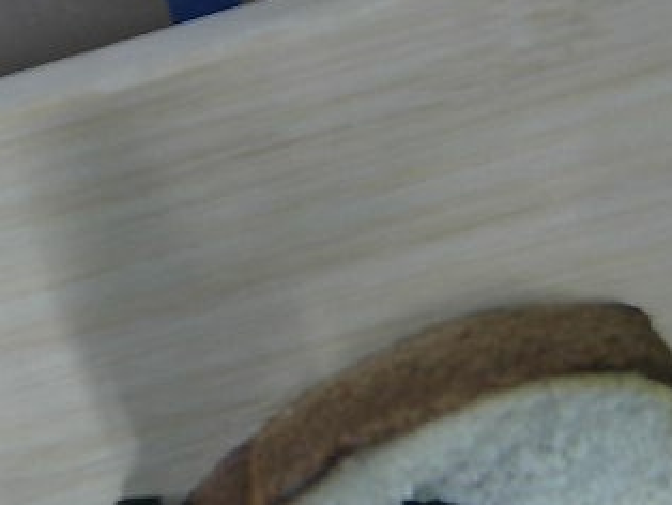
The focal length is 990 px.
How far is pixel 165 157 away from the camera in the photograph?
0.129 metres

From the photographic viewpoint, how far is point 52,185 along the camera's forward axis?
0.420 feet

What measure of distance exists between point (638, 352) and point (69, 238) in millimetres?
79

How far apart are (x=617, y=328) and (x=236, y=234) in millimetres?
55

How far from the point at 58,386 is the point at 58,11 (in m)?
0.054

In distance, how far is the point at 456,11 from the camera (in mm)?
129

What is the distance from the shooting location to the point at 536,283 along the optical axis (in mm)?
148

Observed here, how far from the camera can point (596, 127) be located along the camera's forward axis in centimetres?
13.9

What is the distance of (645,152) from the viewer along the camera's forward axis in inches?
5.62

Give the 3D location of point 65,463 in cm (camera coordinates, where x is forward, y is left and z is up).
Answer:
(14.7, 4.1, -3.2)

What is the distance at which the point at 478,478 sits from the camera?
142 millimetres

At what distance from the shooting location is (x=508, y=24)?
0.131m

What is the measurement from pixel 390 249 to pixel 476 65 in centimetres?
2.8

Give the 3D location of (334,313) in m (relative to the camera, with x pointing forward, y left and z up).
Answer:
(0.144, 0.000, -0.009)

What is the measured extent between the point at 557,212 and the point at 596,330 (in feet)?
0.056

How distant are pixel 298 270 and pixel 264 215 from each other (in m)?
0.010

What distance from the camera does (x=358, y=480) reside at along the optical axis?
0.139 m

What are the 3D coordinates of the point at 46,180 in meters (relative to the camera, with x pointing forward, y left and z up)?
(0.128, 0.038, 0.009)
